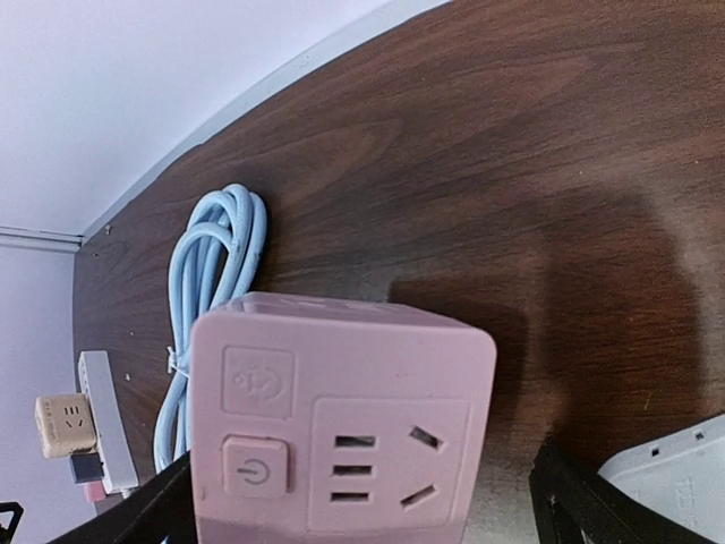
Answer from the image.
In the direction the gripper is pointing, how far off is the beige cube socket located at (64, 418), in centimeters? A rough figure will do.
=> 13
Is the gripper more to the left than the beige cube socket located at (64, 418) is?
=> No.
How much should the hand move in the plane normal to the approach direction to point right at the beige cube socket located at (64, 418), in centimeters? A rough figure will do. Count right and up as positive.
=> -31, -16
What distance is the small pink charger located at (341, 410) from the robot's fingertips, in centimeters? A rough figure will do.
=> 4
